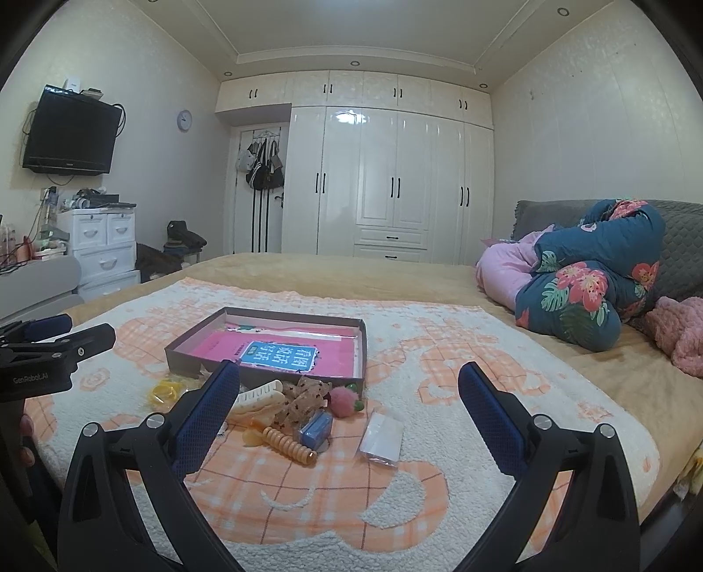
Report the point-to-point distance between the surface at [382, 148] and the surface at [541, 113].
[1] 0.4 m [2] 0.8 m [3] 3.7 m [4] 1.7 m
[4] 1.7 m
the surface at [513, 392] vs the surface at [489, 158], which is further away
[1] the surface at [513, 392] [2] the surface at [489, 158]
[2] the surface at [489, 158]
Measured from the camera, is the surface at [186, 142] farther than the surface at [541, 113]?
[1] No [2] Yes
[2] Yes
